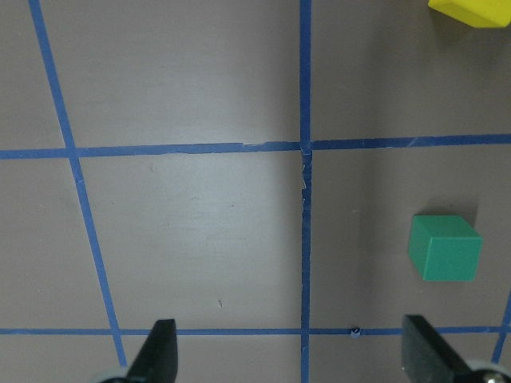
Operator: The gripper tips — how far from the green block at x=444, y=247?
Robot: 9.9 in.
